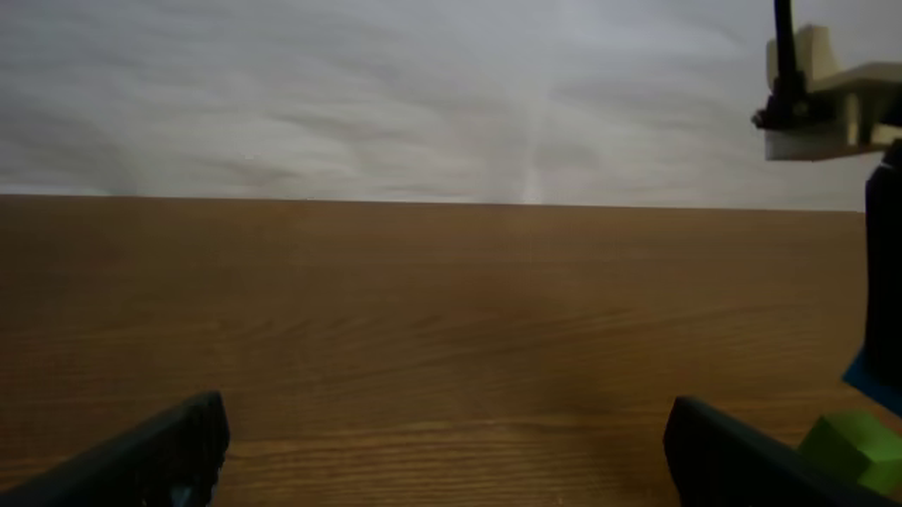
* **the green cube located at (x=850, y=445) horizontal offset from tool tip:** 18 centimetres to the right
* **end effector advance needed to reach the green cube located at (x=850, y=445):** 9 centimetres
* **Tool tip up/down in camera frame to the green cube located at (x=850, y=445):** down
